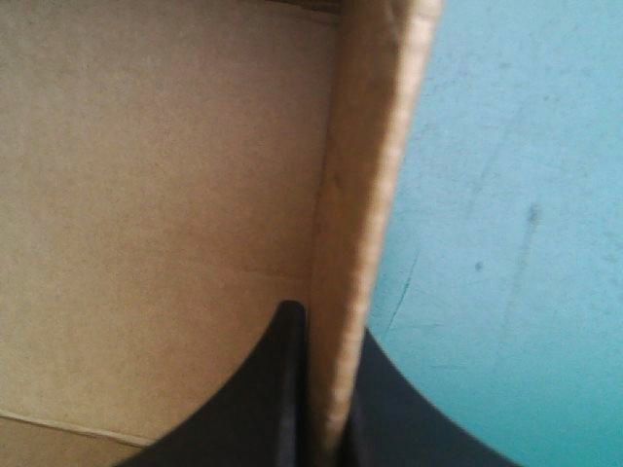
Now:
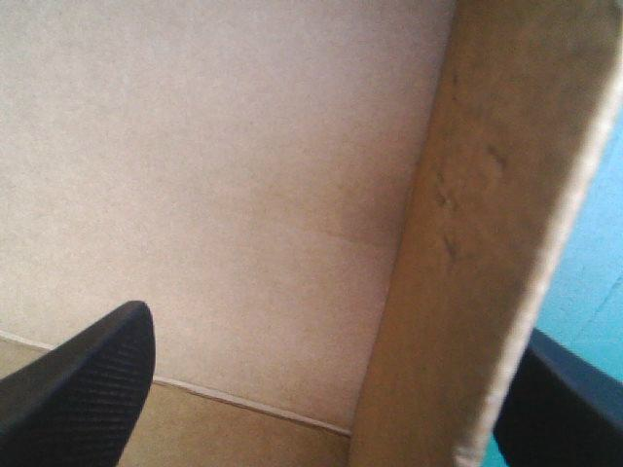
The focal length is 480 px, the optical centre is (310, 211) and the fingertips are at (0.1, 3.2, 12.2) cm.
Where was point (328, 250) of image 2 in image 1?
[246, 286]
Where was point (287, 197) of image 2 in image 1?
[200, 236]
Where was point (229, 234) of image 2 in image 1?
[144, 277]
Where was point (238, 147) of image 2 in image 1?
[146, 189]
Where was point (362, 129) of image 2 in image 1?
[267, 164]
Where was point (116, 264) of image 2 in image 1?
[32, 315]
